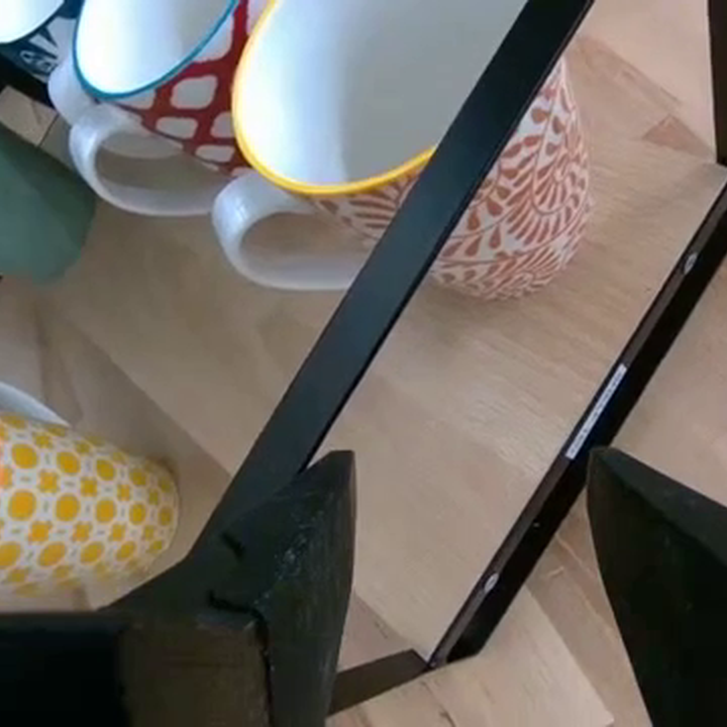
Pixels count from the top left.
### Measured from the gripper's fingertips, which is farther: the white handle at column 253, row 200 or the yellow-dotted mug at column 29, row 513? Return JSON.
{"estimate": "yellow-dotted mug"}

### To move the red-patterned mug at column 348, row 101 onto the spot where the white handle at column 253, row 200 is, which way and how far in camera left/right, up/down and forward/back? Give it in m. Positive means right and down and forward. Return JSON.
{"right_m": -0.027, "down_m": 0.024, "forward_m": 0.009}

